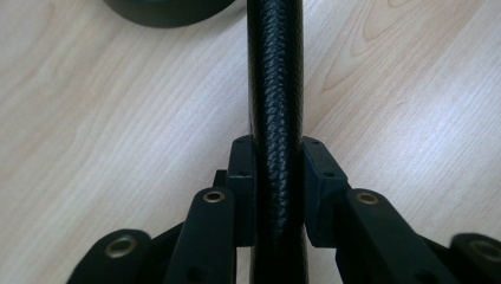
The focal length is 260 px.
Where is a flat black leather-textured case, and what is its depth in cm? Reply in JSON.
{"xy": [275, 118], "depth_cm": 9.3}
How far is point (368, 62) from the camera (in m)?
0.176
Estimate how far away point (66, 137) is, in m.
0.194
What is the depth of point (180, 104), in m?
0.188
